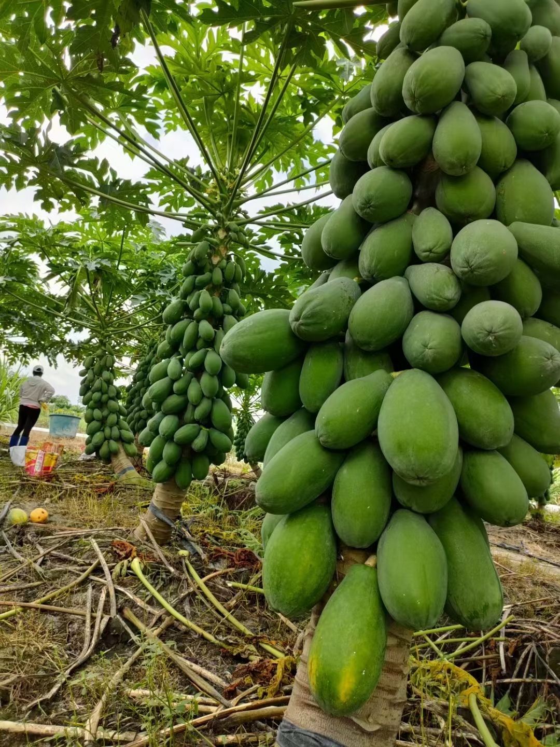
**Question:** What's the overall length of the green papaya fruit at column 339, row 650?
**Answer:** 0.26 m

**Question:** Jaw opening for the green papaya fruit at column 339, row 650?
**Answer:** 0.12 m

**Question:** Distance from the green papaya fruit at column 339, row 650 to the cut papaya stem on ground at column 172, row 610?
**Answer:** 1.07 m

**Question:** Compare the green papaya fruit at column 339, row 650 with the cut papaya stem on ground at column 172, row 610: which one is closer to the camera?
**Answer:** The green papaya fruit

